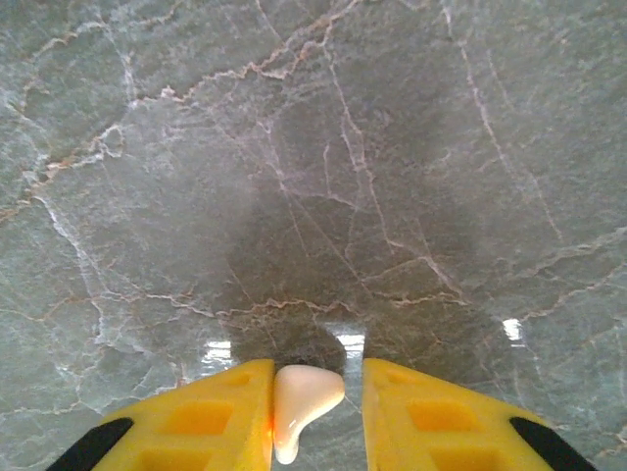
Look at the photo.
I want to know how far point (231, 330) is from the camera. about 3.6in
How far from the camera would you say point (560, 29) is? about 2.5in
Tell me the distance from the viewpoint to point (281, 337). about 3.6in
Tell me the distance from the camera to point (553, 340). about 3.3in
Camera-to-point (308, 371) range? about 3.5in
Is point (462, 312) out past 7.9in from the camera? nope
Depth estimate for point (426, 20), please. about 2.6in
